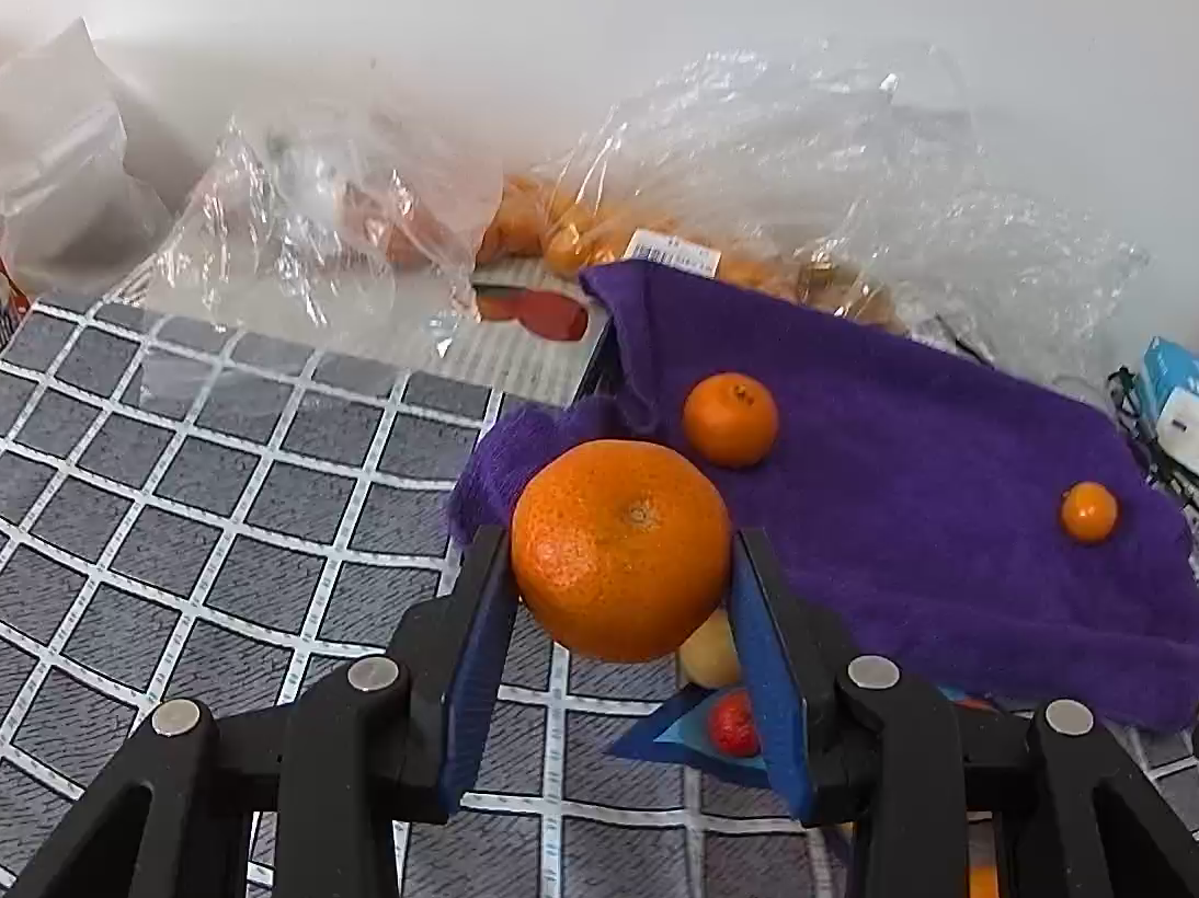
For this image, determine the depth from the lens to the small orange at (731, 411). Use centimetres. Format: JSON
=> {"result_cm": 28.0}
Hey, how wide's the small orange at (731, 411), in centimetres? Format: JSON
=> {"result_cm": 4.2}
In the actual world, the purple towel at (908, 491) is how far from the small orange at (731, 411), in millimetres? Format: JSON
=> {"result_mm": 107}
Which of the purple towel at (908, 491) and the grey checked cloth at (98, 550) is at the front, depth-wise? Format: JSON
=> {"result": "grey checked cloth"}
